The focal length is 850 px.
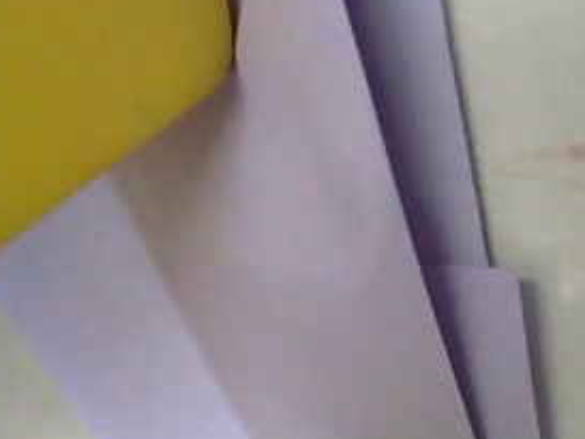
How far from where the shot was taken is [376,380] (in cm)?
8.1

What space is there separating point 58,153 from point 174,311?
39 millimetres

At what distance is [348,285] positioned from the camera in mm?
80

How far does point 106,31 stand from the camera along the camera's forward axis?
0.229 ft

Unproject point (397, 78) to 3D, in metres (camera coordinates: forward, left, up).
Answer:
(0.069, -0.009, 0.011)

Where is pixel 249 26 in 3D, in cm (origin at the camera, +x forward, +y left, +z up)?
(8.0, 0.4, 1.8)

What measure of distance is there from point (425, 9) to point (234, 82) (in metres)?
0.02

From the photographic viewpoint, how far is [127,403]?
0.12 meters

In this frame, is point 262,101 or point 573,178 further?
point 262,101

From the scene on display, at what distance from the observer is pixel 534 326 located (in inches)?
2.60

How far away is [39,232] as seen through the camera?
0.407ft

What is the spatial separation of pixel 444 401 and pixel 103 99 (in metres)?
0.04

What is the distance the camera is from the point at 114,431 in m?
0.12

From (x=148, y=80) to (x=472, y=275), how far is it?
1.26 inches

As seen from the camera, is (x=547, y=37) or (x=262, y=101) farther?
(x=262, y=101)

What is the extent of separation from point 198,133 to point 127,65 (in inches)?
0.77

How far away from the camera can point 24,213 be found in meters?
0.07

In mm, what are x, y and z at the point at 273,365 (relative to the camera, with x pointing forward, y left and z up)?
(92, 2, -16)

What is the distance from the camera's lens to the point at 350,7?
7.1 cm

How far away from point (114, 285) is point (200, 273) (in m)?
0.02
